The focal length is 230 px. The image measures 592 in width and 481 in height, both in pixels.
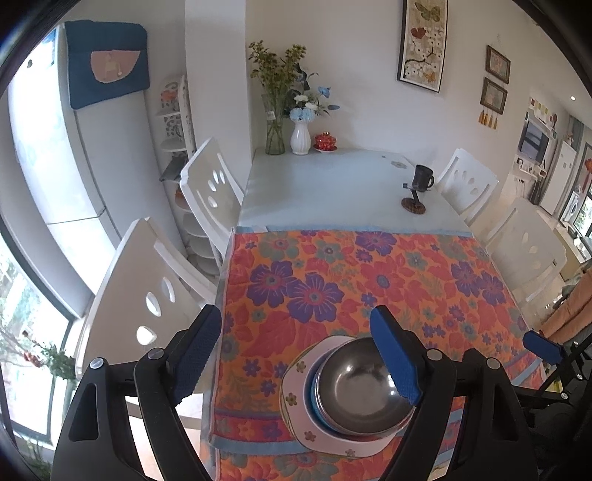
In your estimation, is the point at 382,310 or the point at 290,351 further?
the point at 290,351

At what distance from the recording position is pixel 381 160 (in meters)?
1.004

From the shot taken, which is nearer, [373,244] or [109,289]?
[109,289]

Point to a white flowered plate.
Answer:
[344, 446]

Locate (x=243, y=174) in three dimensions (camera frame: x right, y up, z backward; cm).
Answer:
(-22.6, 32.4, -96.4)

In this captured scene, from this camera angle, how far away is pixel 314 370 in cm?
24.6

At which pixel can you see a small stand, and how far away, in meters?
(413,203), 0.700 meters

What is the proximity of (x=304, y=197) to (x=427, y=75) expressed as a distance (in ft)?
3.152

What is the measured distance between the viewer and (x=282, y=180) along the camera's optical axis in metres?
0.801

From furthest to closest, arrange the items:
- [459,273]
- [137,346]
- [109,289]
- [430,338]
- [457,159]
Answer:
[457,159]
[459,273]
[430,338]
[137,346]
[109,289]

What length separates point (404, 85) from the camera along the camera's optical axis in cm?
83.2

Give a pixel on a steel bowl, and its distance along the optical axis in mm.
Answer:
[363,385], 227 mm

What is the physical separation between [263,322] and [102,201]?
797 millimetres

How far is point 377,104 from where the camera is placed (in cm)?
91.8

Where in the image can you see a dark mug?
(423, 178)

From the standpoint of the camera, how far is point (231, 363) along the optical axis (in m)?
0.329

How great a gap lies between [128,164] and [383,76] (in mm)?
1271

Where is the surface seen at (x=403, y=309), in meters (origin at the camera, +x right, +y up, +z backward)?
(0.223, -0.126, -0.410)

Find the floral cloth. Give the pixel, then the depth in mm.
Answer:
[370,281], 464 mm

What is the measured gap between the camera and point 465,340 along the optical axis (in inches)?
13.48

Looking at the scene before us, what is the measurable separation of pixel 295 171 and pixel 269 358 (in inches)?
27.72

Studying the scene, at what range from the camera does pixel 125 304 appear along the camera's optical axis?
0.279 meters
